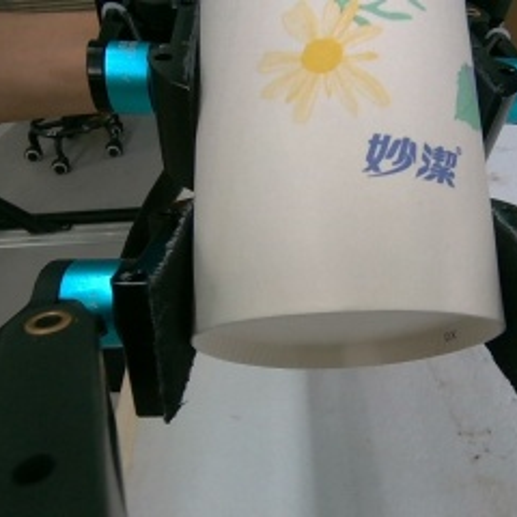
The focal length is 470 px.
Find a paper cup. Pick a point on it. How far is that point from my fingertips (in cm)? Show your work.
Where the fingertips would meet: at (334, 285), depth ≈ 11.2 cm
Paper cup: at (345, 261), depth ≈ 7.3 cm
Ahead = object depth − fingertip depth = 7.3 − 11.2 = -3.9 cm
Right of the fingertips ≈ -0.1 cm
Down from the fingertips ≈ -0.6 cm
Distance = √(ahead² + right² + down²) = √((-3.9)² + (-0.1)² + (-0.6)²) = 3.9 cm
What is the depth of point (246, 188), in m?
0.079
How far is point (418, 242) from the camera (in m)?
0.075
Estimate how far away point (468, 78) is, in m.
0.091
